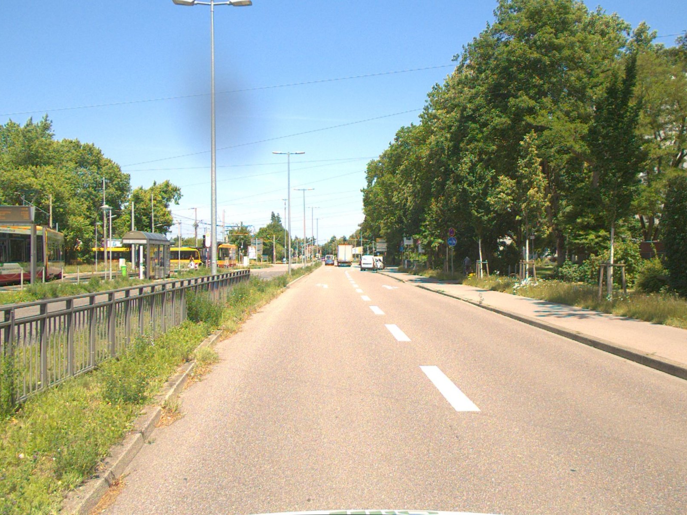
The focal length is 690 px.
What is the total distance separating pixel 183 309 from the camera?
13.2 m

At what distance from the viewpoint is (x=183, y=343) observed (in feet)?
34.9

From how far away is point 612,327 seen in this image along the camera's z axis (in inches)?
561

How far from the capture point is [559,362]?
10.5 m

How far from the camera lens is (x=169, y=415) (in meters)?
6.58

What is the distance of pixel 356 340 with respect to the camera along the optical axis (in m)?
12.8

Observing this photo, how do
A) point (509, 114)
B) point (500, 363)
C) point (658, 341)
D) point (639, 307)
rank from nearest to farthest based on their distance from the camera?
1. point (500, 363)
2. point (658, 341)
3. point (639, 307)
4. point (509, 114)

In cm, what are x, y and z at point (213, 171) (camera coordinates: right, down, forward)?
(-382, -241, 2037)

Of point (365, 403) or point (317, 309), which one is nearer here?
point (365, 403)

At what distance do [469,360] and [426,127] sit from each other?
5754cm

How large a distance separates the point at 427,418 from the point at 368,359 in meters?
3.76

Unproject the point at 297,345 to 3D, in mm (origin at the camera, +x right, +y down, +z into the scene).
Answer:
(-792, 1452, 11964)

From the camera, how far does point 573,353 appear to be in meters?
11.5

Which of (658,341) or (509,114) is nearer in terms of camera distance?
(658,341)

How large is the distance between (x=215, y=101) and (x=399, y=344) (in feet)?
36.8

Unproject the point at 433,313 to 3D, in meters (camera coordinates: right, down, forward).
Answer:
(2.47, 1.46, 19.16)

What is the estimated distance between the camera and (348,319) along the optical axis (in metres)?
16.9

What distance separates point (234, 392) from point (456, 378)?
288cm

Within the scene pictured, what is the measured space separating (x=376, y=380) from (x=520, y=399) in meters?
1.86

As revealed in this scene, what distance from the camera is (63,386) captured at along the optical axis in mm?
7123

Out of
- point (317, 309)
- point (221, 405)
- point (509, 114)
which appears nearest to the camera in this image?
point (221, 405)

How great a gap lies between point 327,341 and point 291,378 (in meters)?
3.94

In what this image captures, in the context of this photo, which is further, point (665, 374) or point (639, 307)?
point (639, 307)
